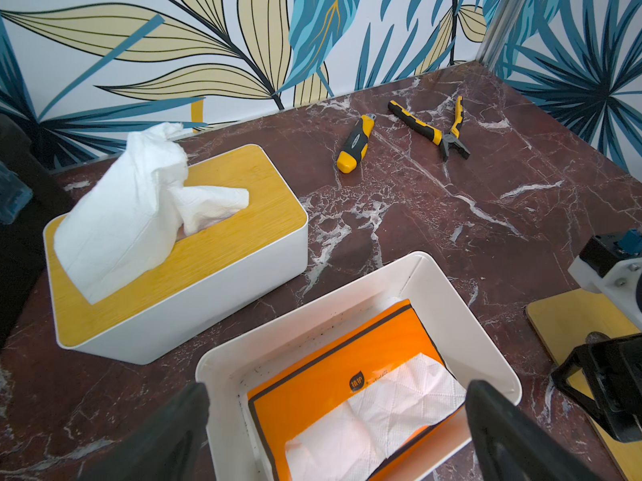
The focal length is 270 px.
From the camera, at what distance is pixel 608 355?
0.20 meters

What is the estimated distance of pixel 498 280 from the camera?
1.105 ft

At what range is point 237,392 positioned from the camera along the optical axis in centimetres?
27.2

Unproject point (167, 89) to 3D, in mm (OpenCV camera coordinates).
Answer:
(-238, -221, 435)

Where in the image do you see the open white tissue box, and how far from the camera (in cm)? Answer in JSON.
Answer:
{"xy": [443, 300], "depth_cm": 24.6}

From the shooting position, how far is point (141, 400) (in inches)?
10.73

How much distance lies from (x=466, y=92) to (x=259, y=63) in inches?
16.53

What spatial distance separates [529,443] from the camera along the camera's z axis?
0.06 m

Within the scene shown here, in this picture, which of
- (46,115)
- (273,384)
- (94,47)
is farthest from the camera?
(46,115)

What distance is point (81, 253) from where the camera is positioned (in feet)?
0.58

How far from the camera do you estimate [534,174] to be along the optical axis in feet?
1.42

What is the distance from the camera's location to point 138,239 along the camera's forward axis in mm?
194

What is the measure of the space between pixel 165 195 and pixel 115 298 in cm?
9.3

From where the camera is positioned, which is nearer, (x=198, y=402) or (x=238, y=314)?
(x=198, y=402)

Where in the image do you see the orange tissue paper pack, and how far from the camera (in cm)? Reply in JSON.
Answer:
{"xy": [327, 366], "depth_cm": 21.2}

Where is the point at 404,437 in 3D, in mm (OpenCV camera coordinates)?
(57, 125, 179)

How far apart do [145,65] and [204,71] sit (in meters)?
0.08

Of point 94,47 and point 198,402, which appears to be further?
point 94,47

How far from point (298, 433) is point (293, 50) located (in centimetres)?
52.0
